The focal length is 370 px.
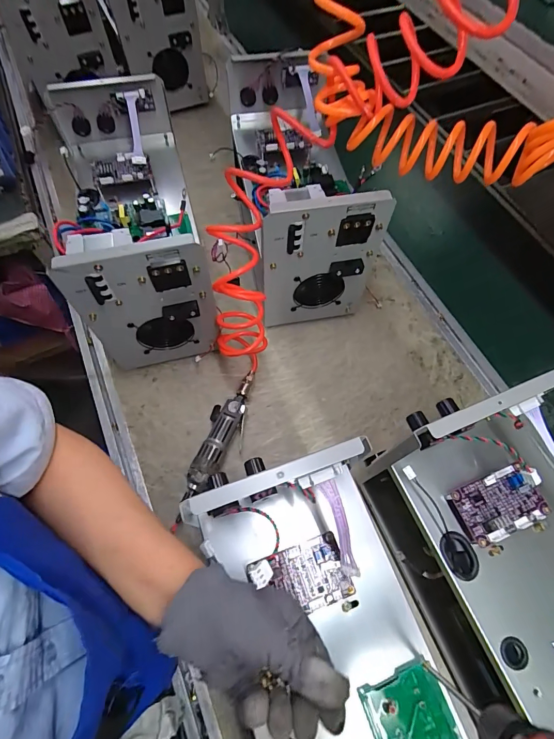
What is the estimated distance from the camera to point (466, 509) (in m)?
0.396

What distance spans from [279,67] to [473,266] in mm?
568

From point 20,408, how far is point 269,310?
0.438 metres

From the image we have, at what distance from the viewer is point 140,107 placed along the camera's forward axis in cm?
60.4

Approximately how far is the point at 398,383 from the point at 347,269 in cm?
23.6

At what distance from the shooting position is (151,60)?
863 mm

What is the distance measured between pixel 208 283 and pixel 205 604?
37.8 centimetres

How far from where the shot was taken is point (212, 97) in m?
0.960

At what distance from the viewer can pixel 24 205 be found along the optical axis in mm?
806

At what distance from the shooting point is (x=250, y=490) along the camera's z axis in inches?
12.48

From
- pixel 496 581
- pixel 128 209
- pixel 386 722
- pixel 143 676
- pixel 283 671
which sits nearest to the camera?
pixel 283 671

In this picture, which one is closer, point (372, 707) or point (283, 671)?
point (283, 671)

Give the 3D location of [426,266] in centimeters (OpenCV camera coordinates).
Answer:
(33.9, -23.3, 84.0)

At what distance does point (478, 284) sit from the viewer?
2.806 ft

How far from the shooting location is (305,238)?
51.2 cm

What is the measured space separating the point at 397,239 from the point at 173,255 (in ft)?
1.808

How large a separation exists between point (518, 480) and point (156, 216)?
1.899 feet

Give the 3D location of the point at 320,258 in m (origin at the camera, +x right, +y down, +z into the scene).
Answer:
(0.066, -0.166, 0.555)

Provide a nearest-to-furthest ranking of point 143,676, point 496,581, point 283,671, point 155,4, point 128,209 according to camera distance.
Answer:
1. point 283,671
2. point 143,676
3. point 496,581
4. point 128,209
5. point 155,4

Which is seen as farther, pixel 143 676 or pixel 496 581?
pixel 496 581

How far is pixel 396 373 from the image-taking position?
68.8cm

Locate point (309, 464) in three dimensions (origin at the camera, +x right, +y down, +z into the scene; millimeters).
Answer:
(29, 85, 330)

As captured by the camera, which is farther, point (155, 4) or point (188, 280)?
point (155, 4)
